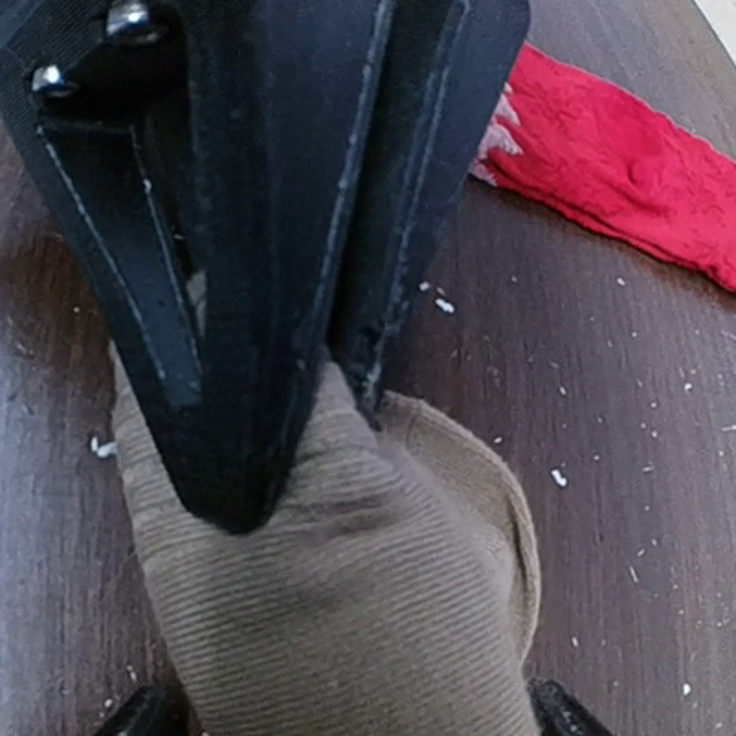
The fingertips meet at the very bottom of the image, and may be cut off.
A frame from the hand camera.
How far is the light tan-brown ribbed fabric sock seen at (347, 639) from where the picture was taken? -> 7cm
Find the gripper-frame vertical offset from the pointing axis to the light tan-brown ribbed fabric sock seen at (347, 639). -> 3cm up
